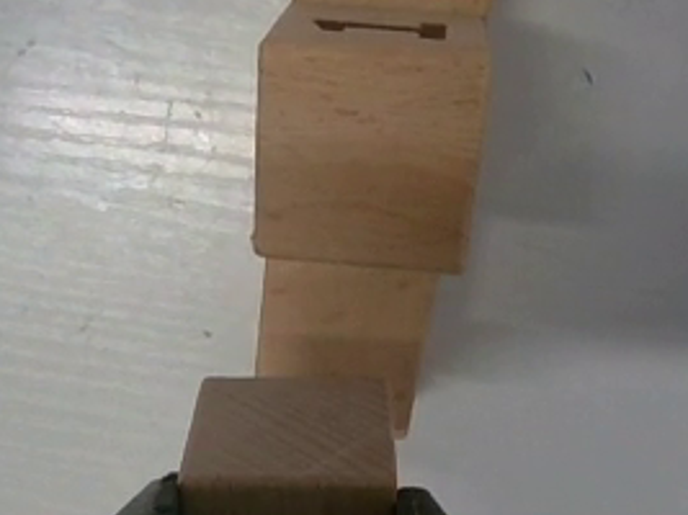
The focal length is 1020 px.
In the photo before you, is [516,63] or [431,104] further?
[516,63]

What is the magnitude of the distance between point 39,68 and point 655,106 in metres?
0.11

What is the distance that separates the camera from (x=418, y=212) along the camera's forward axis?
0.454ft

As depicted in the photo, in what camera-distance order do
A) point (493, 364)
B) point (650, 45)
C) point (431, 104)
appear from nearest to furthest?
point (431, 104), point (650, 45), point (493, 364)

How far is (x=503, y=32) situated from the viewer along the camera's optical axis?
0.17 m

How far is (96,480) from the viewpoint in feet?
0.71

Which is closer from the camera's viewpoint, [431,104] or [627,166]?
[431,104]

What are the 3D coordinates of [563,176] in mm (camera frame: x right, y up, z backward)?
(38, 14, -181)

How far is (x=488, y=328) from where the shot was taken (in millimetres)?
194

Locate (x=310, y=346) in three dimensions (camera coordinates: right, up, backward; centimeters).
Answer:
(-0.6, -1.6, -18.2)

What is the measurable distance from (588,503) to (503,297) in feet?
0.17

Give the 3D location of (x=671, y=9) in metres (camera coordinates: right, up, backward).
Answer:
(0.052, 0.039, -0.169)

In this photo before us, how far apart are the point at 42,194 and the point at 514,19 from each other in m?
0.09

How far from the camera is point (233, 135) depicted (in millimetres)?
183

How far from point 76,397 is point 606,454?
0.11 meters

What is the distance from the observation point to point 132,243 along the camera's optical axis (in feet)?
0.63

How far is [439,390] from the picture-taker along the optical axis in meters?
0.20

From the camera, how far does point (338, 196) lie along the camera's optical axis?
138 millimetres

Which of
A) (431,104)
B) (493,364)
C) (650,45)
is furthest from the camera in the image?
(493,364)

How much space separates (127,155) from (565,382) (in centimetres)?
9.3

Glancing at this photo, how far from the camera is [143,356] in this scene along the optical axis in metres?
0.20

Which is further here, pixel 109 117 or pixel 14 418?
pixel 14 418

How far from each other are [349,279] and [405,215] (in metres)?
0.04
